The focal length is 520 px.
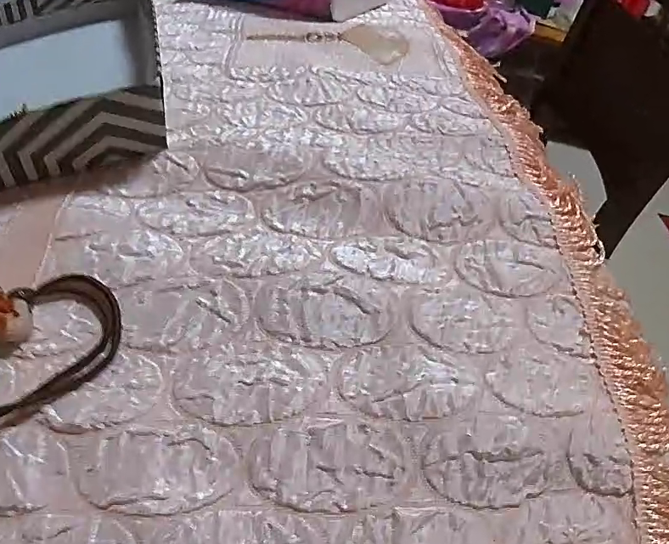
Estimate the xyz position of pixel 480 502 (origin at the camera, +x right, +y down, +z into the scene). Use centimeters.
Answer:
(4.2, 5.9, 12.9)

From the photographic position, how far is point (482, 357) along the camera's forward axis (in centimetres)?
16.3

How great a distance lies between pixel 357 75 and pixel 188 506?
25.4 centimetres

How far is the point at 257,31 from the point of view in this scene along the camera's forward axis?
1.107 ft

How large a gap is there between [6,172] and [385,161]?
6.39 inches

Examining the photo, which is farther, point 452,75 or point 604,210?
point 604,210

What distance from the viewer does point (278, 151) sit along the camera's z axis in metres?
0.226

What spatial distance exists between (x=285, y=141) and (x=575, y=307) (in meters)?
0.138

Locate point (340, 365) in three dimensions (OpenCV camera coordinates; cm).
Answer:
(0.2, 2.8, 15.3)

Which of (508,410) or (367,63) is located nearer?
(508,410)

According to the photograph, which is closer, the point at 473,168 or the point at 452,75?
the point at 473,168

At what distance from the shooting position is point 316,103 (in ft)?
0.868

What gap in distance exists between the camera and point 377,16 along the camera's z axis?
38.6 cm

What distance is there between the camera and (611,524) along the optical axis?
0.423ft

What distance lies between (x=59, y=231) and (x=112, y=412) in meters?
0.087

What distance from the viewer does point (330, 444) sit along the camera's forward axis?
135 mm

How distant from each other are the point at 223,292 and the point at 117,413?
5.3cm

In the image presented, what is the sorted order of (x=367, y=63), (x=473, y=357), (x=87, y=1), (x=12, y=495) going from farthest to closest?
(x=87, y=1)
(x=367, y=63)
(x=473, y=357)
(x=12, y=495)

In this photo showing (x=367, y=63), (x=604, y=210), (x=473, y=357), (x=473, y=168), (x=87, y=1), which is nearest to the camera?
(x=473, y=357)

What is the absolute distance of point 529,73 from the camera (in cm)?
171.0

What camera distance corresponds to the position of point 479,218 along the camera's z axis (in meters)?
0.211

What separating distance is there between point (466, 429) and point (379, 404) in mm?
27

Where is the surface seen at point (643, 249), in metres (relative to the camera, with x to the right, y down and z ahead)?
(1.048, -0.154, 1.563)
